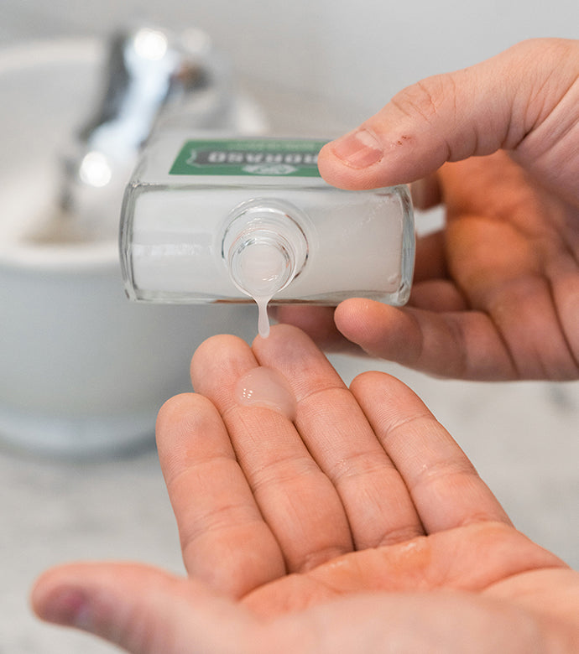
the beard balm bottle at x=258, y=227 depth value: 0.22 m.
